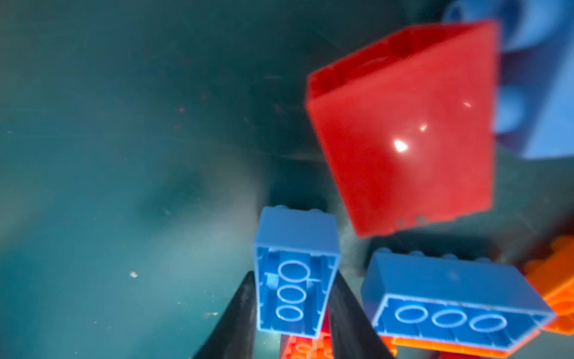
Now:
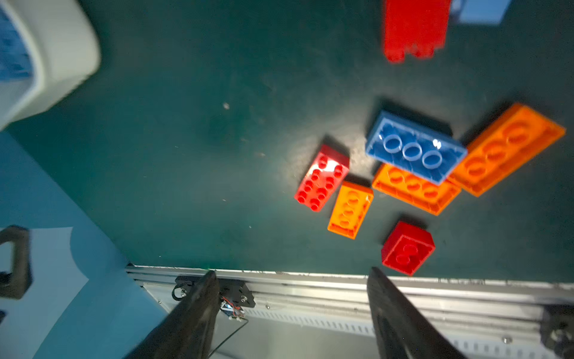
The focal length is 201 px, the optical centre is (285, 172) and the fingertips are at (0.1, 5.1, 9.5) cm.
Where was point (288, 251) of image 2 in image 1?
out of view
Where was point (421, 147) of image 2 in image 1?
[464, 312]
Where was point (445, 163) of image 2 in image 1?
[515, 325]
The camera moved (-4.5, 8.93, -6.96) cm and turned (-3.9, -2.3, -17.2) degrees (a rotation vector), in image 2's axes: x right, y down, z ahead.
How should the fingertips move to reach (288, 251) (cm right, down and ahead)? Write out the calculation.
Match in image 1: out of view, so can't triangulate
Depth ≈ 30.1 cm
Right of the camera ≈ 0.4 cm
Down from the camera ≈ 11.0 cm
From the fingertips = (right, down, depth) − fingertips = (0.4, 11.0, 30.1) − (0.1, 5.1, 9.5) = (0.3, 5.9, 20.6) cm
Would the fingertips close on that exact spot? no
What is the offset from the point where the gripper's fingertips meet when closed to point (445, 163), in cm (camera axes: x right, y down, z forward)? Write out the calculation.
Match in image 1: (515, 325)
Lens distortion: small
With the camera's turn undone = (515, 325) rotated by (3.9, 2.3, 17.2) degrees = (466, 370)
Parallax in y = 370 − 163 = 207 px
Pixels from centre = 370 − 172 = 198 px
Depth = (focal length × move down − pixels from centre × move ahead) ÷ parallax = (201 × 8.93 − 198 × (-6.96)) ÷ 207 = (1794.93 − (-1378.08)) ÷ 207 = 3173.01 ÷ 207 = 15.3 cm
Right of the camera = (x − centre x) × depth ÷ focal length = (445 − 285) × 15.3 ÷ 201 = 12.2 cm
Down from the camera = (y − centre y) × depth ÷ focal length = (163 − 172) × 15.3 ÷ 201 = -0.7 cm
From the fingertips = (right, down, depth) − fingertips = (12.2, -0.7, 15.3) − (0.1, 5.1, 9.5) = (12.1, -5.8, 5.8) cm
Would the fingertips close on that exact spot? no
